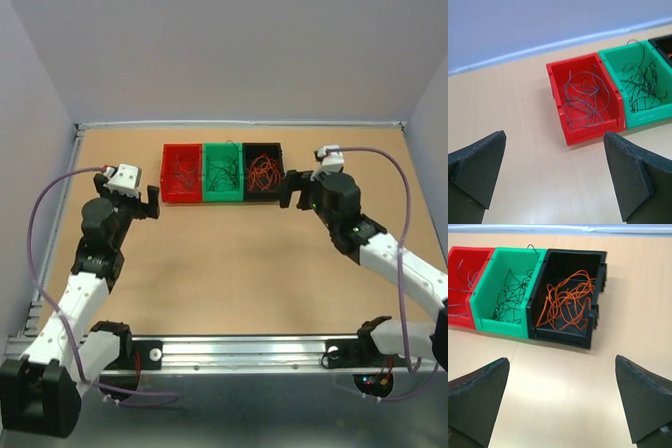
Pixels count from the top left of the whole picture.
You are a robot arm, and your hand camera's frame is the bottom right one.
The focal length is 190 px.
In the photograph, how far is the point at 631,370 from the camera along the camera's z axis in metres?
0.11

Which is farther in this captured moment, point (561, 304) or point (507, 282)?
point (507, 282)

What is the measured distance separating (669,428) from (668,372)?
27.4 centimetres

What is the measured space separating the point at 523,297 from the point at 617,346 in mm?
233

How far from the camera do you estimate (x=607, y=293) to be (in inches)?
15.40

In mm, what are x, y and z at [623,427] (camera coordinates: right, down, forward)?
(101, 145, 284)

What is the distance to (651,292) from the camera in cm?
37.0

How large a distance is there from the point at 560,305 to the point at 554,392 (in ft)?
0.58

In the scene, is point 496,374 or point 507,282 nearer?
point 496,374

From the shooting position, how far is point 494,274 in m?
0.40

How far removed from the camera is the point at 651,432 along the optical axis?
3.29 inches

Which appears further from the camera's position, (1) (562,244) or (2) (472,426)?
(1) (562,244)

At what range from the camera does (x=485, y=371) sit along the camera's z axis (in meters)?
0.11

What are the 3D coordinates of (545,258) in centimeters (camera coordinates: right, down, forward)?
(-2.9, -15.2, 36.2)

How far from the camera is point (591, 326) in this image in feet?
0.98

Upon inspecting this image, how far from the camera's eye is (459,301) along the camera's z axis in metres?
0.46

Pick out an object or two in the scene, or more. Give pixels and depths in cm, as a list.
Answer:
- black bin (557, 336): 33.3 cm

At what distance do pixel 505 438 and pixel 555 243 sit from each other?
1.520ft
